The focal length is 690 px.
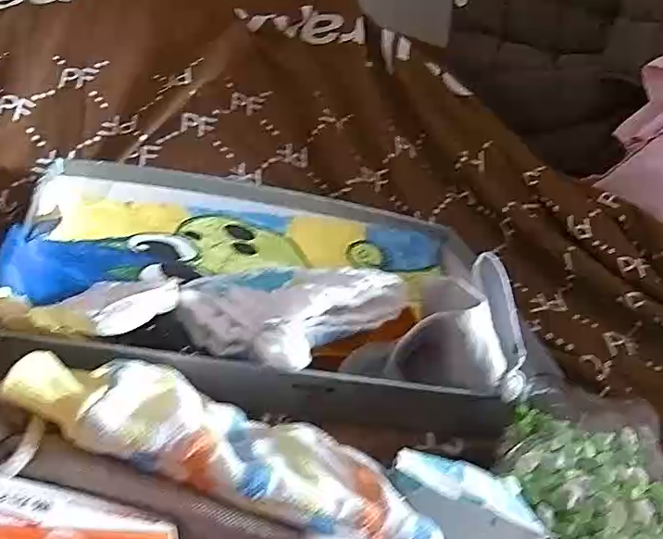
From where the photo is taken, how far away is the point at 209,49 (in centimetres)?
69.0

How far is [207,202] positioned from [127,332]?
0.236m

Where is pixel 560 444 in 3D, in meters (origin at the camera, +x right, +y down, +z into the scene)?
(0.128, 0.089, 0.356)

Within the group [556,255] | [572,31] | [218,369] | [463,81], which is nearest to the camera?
[218,369]

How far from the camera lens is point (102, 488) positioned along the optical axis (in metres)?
0.224

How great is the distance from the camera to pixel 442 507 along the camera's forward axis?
0.878 ft

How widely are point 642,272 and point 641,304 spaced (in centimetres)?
5.3

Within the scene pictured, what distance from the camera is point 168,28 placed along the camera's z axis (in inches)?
27.65

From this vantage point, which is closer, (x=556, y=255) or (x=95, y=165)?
(x=95, y=165)

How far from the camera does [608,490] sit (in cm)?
33.0

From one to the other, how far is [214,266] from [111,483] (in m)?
0.291

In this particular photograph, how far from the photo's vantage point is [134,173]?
543mm

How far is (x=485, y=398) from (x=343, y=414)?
84mm

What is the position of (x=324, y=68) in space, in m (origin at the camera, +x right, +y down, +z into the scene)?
(-0.001, -0.224, 0.754)

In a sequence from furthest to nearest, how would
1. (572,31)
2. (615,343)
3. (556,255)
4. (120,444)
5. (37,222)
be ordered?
1. (572,31)
2. (556,255)
3. (615,343)
4. (37,222)
5. (120,444)

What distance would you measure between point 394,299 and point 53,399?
231mm

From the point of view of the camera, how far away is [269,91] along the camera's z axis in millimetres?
715

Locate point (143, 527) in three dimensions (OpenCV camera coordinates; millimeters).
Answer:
(-63, 87, 218)

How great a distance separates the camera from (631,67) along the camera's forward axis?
78.2 cm

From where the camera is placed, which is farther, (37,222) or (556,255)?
(556,255)

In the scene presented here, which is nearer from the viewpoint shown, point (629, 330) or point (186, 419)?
point (186, 419)

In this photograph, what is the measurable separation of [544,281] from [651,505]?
11.94 inches

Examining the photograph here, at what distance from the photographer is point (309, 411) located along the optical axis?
375 millimetres
